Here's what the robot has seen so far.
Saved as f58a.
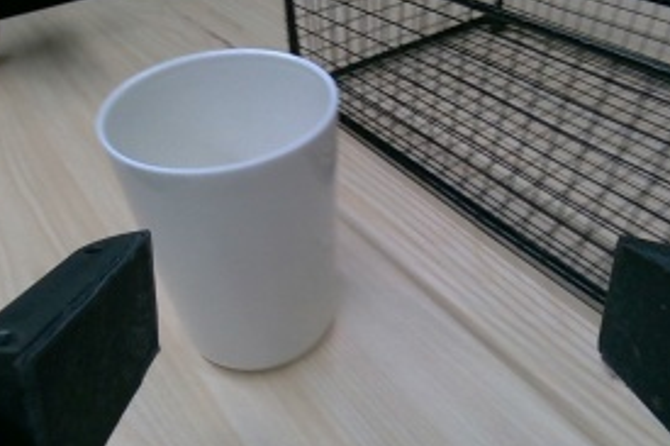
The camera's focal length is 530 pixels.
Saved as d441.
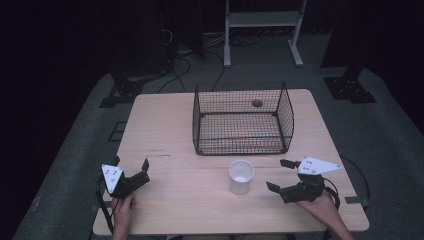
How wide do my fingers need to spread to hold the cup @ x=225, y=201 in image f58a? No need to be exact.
63 millimeters.

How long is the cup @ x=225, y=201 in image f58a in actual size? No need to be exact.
115 millimeters.

